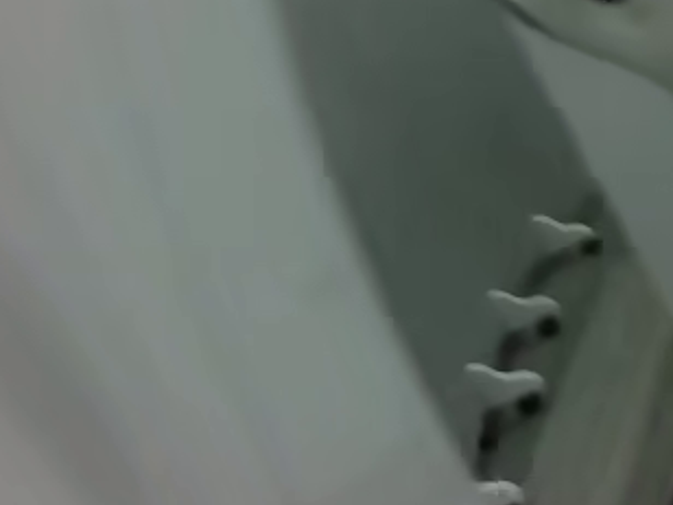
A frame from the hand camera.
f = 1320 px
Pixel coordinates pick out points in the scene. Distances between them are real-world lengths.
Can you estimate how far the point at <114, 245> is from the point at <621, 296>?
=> Looks like 2391 millimeters.
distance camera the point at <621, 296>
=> Close to 2552 millimeters.
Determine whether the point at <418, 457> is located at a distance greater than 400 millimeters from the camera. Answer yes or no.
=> no
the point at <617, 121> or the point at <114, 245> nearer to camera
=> Closer: the point at <114, 245>
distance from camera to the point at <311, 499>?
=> It's about 262 millimeters away.
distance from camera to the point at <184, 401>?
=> Roughly 241 millimeters from the viewpoint.
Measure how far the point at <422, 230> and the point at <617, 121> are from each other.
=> 1504 millimeters
